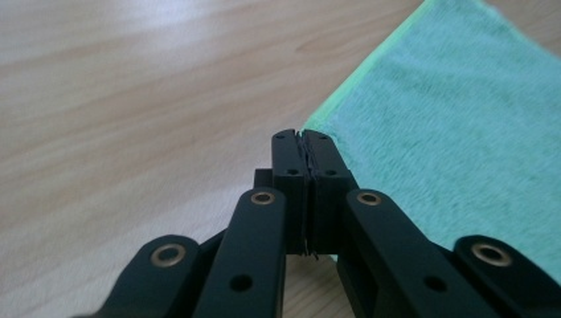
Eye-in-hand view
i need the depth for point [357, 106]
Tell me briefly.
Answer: The distance between the lens and point [357, 106] is 160 mm.
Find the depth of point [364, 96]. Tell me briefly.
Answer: From the viewpoint of this photo, point [364, 96] is 164 mm away.
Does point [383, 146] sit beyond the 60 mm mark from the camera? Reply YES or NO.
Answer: YES
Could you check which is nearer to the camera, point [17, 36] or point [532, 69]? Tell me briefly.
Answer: Looking at point [17, 36] and point [532, 69], what sits nearer the lens is point [17, 36].
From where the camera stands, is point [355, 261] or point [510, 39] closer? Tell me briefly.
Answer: Between point [355, 261] and point [510, 39], the one closer to the camera is point [355, 261].
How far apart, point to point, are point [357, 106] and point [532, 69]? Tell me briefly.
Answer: Point [532, 69] lies at a distance from point [357, 106] of about 146 mm.
